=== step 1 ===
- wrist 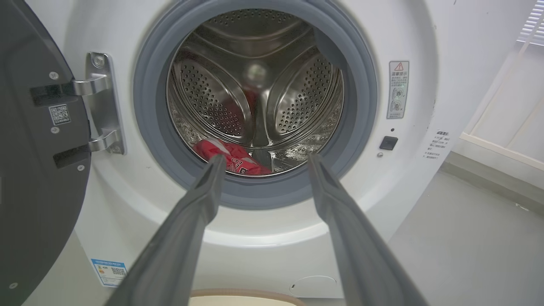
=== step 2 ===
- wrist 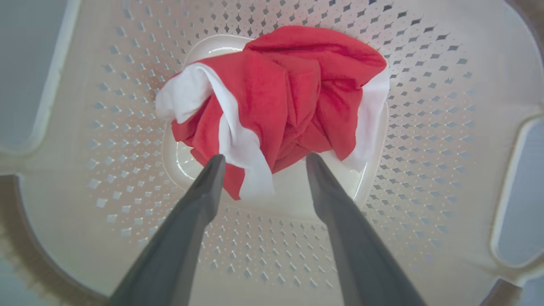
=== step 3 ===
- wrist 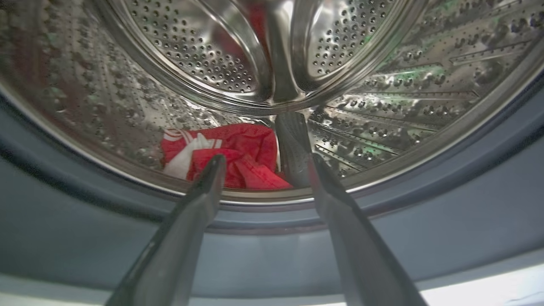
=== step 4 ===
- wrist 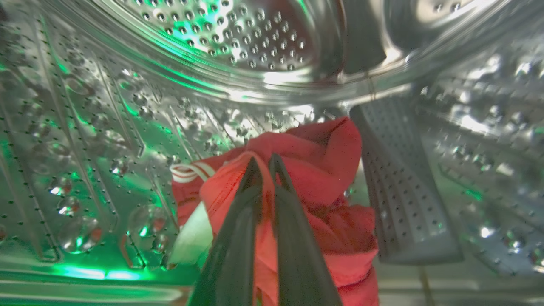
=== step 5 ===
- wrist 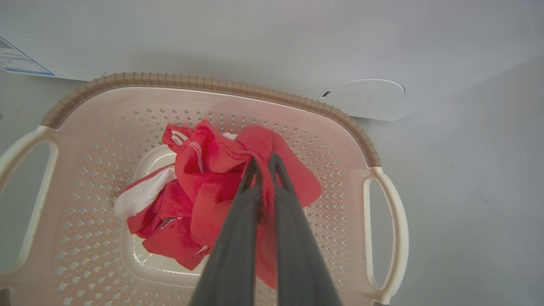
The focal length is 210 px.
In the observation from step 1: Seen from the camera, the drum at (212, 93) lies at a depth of 673 millimetres.
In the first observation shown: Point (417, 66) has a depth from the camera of 272 millimetres.
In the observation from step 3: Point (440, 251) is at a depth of 144 millimetres.
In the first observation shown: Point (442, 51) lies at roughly 247 millimetres from the camera.
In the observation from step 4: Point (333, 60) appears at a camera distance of 287 millimetres.
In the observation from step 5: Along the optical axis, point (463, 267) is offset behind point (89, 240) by 156 millimetres.
